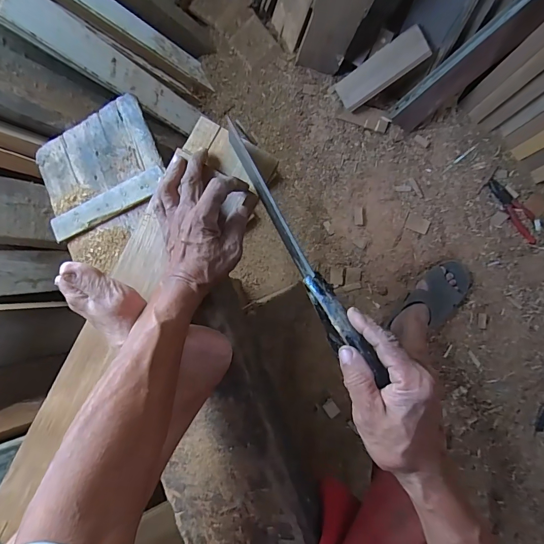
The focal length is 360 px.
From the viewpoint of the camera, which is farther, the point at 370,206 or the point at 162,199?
the point at 370,206

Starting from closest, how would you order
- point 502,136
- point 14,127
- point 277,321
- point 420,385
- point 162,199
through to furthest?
point 420,385 < point 162,199 < point 277,321 < point 14,127 < point 502,136

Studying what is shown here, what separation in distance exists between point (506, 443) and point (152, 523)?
0.930 m

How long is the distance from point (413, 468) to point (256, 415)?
0.226 m

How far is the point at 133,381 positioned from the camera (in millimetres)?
324

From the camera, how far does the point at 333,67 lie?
94.8cm

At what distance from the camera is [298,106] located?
100.2 centimetres

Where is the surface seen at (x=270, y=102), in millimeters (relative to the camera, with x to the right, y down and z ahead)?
(-4, -472, 1010)

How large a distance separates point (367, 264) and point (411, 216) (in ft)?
0.590

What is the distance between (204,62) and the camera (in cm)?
100.9

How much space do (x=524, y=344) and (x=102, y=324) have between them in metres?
1.040

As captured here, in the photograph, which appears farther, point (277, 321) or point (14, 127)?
point (14, 127)

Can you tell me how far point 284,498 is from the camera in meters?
0.472

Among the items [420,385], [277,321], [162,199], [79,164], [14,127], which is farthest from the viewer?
[14,127]

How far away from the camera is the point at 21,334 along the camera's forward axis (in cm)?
72.4

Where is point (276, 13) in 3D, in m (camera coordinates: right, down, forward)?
(0.012, -0.706, 0.990)

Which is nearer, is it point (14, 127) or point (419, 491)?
point (419, 491)

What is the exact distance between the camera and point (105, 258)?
519 millimetres

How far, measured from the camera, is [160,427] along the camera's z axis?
332mm

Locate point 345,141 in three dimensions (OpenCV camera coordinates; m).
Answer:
(0.204, -0.361, 1.007)

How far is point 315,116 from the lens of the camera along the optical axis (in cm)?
100.3

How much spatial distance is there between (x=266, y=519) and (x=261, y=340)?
24.5 centimetres

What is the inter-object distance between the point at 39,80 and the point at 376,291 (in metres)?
0.947
